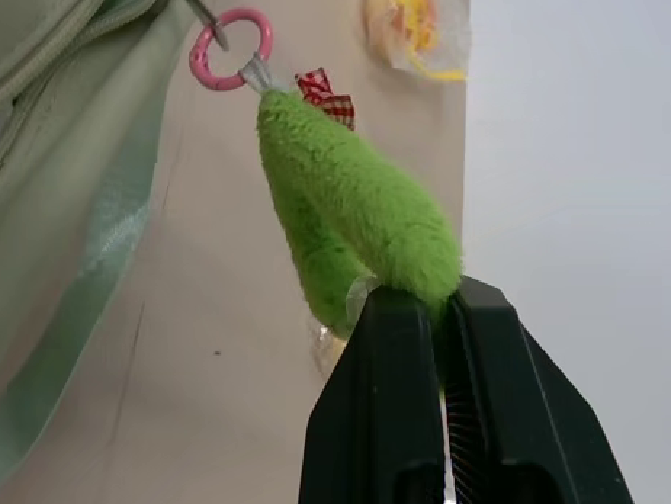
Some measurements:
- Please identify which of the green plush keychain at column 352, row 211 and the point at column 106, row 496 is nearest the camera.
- the green plush keychain at column 352, row 211
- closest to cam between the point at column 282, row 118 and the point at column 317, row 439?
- the point at column 317, row 439
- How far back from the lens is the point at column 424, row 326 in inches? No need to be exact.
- 3 inches
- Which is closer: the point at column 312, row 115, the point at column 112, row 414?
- the point at column 312, row 115
